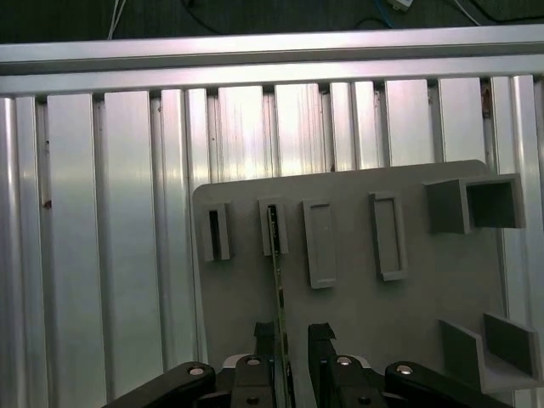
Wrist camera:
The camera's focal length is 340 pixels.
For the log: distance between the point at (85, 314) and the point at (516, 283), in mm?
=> Roughly 306 millimeters.
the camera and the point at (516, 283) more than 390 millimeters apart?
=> no
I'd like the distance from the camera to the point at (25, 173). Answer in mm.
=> Somewhere near 233 millimeters.
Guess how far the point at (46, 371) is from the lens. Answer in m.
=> Approximately 0.226 meters.
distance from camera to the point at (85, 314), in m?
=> The camera is 0.229 meters from the point at (85, 314).
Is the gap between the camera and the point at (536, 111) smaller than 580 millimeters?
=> yes
